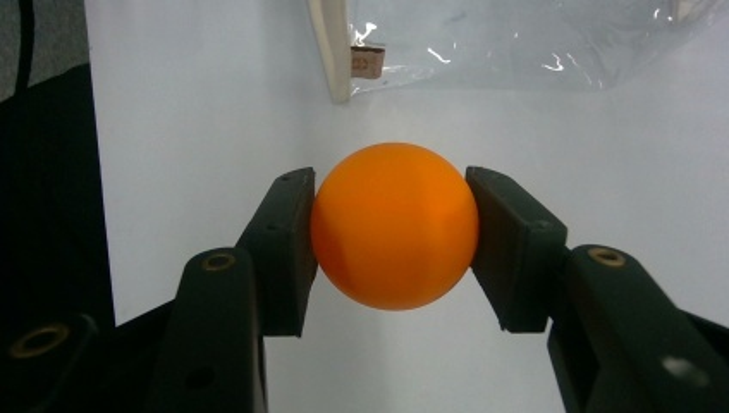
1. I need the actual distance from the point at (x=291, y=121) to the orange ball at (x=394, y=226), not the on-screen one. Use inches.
6.9 inches
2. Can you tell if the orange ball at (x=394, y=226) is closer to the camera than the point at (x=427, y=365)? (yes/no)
yes
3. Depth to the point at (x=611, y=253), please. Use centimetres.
7.4 centimetres
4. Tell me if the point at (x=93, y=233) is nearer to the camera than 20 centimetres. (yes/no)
no
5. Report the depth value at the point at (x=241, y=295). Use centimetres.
6.5 centimetres
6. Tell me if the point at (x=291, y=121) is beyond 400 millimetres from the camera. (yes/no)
no
